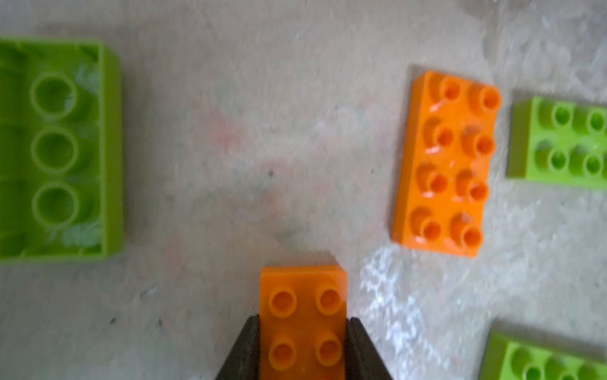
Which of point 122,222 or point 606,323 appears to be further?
point 606,323

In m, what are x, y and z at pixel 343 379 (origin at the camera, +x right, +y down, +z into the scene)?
(0.014, 0.060, 0.089)

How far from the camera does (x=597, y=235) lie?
0.387 feet

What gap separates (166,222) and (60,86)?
53 millimetres

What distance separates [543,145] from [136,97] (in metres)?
0.160

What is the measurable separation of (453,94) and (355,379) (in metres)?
0.097

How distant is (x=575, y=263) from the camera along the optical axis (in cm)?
11.7

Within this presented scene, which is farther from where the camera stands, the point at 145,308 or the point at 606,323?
the point at 606,323

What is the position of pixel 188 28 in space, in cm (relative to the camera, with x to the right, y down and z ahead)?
(-4.3, -5.7, 9.7)

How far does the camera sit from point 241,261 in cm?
10.0

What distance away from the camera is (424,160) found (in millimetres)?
98

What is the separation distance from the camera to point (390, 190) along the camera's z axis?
106mm

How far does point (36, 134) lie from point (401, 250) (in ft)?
0.449

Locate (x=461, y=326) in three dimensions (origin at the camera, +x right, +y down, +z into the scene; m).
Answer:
(0.068, 0.055, 0.111)

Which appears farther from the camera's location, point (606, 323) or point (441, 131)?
point (606, 323)

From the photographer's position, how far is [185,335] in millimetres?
98

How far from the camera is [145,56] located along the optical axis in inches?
3.75

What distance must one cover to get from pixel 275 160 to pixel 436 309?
0.294ft

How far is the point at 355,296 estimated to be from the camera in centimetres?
10.5

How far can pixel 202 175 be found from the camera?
9.8 cm

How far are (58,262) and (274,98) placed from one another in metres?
0.096
